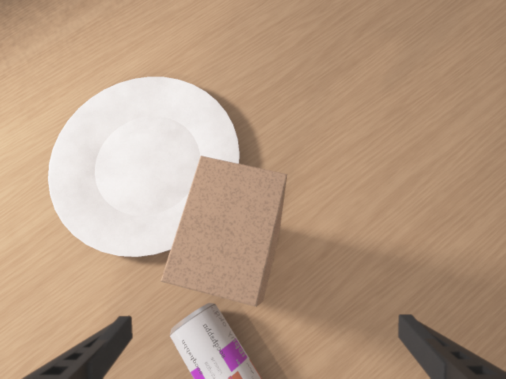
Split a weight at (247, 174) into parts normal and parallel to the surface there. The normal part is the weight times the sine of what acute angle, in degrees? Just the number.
90

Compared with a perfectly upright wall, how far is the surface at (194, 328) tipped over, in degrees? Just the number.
84

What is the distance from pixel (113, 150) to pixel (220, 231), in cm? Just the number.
28

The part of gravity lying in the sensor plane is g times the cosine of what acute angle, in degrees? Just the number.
72

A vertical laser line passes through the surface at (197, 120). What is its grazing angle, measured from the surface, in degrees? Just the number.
72

